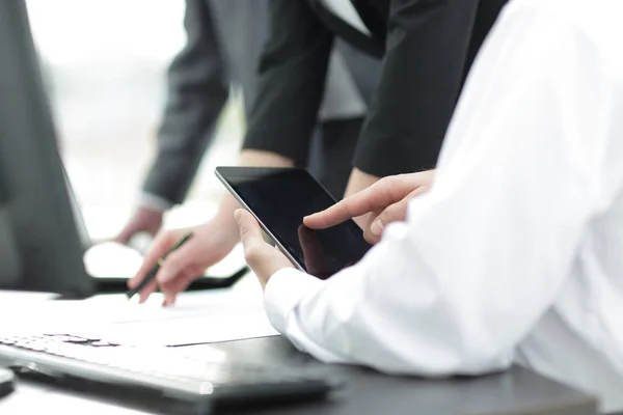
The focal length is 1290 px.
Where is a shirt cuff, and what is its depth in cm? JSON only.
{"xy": [287, 295], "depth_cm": 126.7}
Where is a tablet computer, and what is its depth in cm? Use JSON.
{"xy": [289, 214], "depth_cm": 148.9}
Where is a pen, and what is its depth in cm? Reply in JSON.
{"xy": [156, 268], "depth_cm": 187.2}
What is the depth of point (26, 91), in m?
1.283
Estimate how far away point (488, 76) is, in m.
1.179
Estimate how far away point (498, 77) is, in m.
1.156
